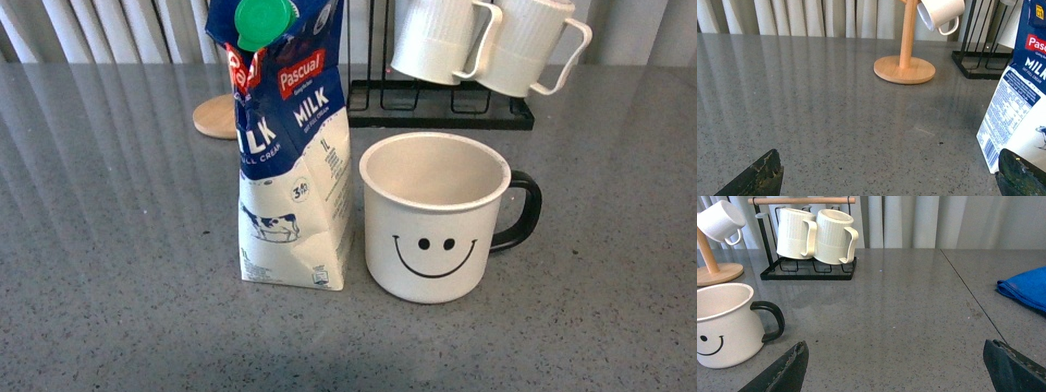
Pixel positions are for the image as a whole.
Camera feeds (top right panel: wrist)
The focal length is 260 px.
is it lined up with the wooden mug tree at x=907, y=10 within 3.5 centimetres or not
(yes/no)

No

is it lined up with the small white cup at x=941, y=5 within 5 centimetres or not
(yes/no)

No

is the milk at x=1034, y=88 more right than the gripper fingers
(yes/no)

Yes

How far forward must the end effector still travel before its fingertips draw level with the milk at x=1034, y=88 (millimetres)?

Roughly 147 millimetres

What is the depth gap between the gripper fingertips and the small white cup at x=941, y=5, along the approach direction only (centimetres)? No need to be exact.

Roughly 40 centimetres

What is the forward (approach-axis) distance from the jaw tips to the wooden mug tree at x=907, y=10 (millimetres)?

Roughly 413 millimetres

